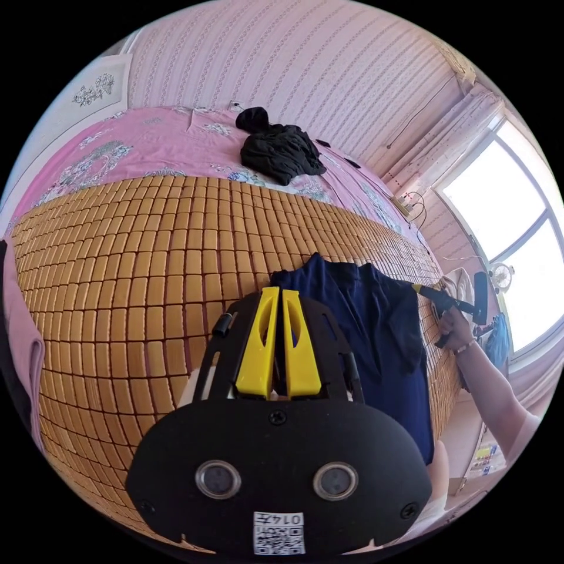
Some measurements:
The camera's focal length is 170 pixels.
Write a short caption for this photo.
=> A gripper with yellow jaws hovers over a bed where dark clothing is laid out.
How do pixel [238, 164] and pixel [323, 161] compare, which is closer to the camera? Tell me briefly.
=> Going with pixel [238, 164].
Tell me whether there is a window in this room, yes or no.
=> Yes, there is a bright window on the right side.
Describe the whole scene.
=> A fisheye view shows a bedroom with pale patterned wallpaper, a bright window with curtains, and a bed with a pink floral sheet partly covered by a brown tiled mat. A dark blue garment lies on the mat, and a crumpled black one lies farther back on the sheet. A black gripper with yellow jaws fills the foreground, and a person's arm reaches in from the right holding another black and yellow device.
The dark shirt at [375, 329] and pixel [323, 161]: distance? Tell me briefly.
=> Approximately 82.8 cm.
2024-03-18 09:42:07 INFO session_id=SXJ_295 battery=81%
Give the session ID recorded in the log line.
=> The session ID is SXJ_295.
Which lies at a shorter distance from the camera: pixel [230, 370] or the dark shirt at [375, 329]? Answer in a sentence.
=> It's pixel [230, 370].
